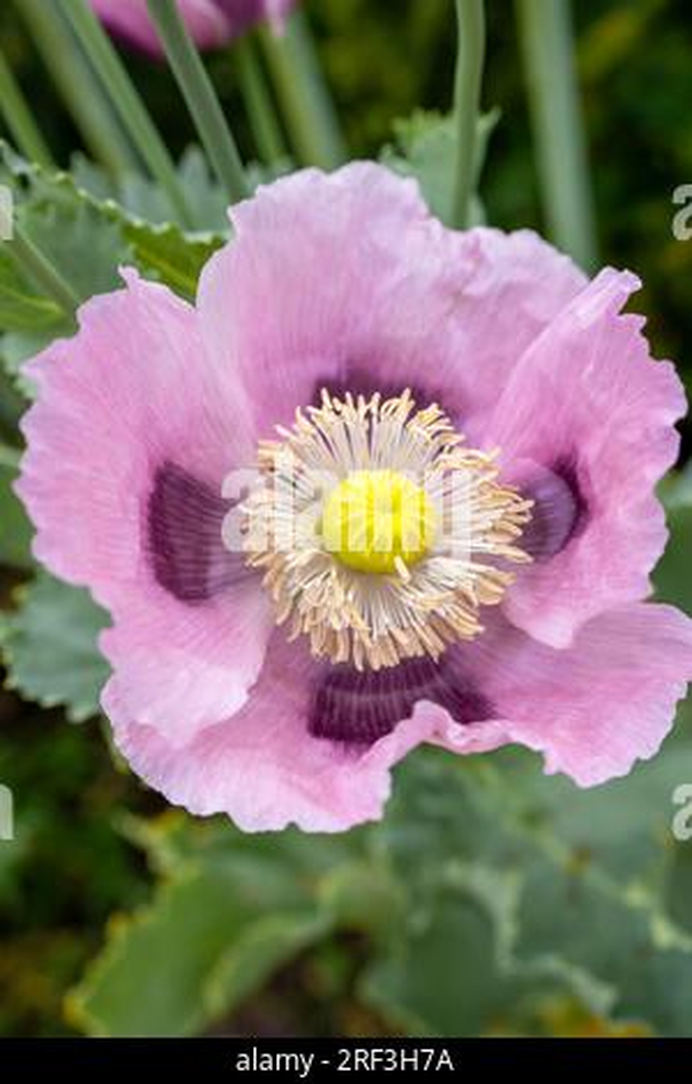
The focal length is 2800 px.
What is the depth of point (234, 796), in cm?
39.0
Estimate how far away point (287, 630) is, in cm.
43.3
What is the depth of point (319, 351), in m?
0.44
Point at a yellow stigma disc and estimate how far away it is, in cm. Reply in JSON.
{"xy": [379, 522], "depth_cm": 42.6}
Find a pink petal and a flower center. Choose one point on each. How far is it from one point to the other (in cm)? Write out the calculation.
Pink petal: at (111, 487), depth ≈ 40.1 cm
Flower center: at (381, 531), depth ≈ 42.5 cm
Gap across the image ≈ 3.9 cm
Depth gap = 42.5 - 40.1 = 2.4 cm
Distance = sqrt(gap across the image^2 + depth gap^2) = sqrt(3.9^2 + 2.4^2) = 4.6 cm
